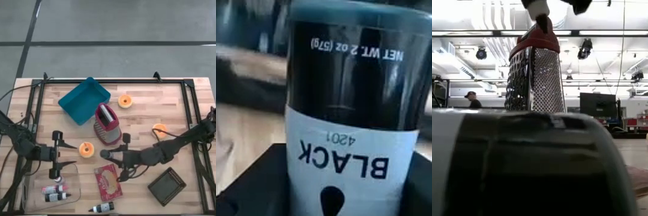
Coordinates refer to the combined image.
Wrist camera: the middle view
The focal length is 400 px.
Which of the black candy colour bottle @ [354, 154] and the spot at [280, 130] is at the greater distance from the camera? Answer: The spot at [280, 130].
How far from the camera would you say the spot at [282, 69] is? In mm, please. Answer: Approximately 652 millimeters.
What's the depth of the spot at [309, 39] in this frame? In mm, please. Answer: Approximately 81 millimeters.
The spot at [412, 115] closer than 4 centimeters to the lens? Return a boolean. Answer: False
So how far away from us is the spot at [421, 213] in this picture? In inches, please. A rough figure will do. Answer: Approximately 3 inches.
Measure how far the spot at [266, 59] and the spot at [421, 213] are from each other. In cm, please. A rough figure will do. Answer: Approximately 62 centimeters.
